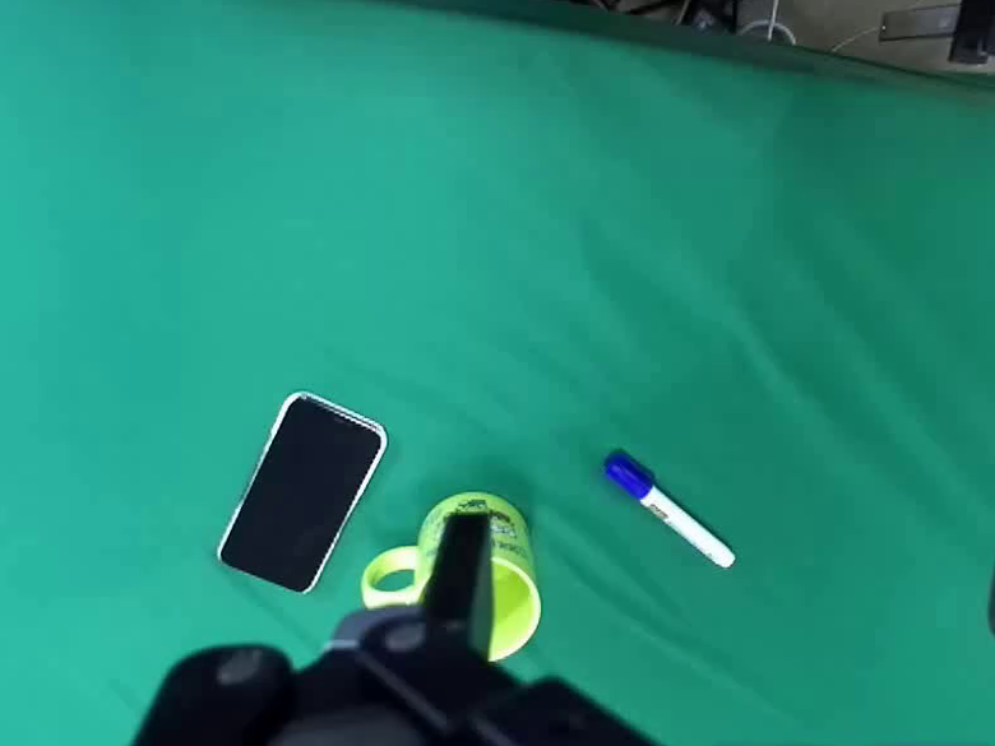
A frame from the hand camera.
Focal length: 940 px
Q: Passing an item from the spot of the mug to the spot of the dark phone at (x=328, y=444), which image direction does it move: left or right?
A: left
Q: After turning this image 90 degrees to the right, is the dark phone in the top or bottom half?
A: top
